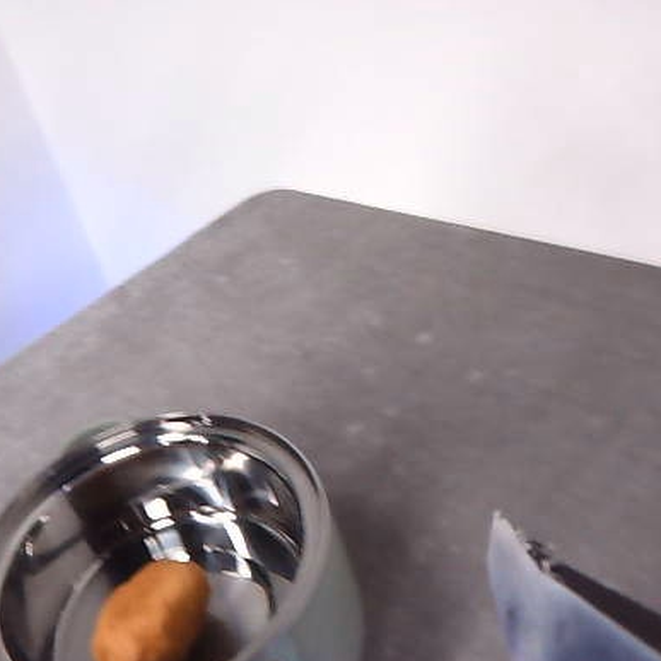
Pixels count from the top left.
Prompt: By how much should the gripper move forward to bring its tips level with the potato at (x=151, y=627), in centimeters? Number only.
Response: 28.1

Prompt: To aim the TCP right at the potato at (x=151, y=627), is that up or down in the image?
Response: down

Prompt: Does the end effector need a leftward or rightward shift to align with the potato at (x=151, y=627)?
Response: left

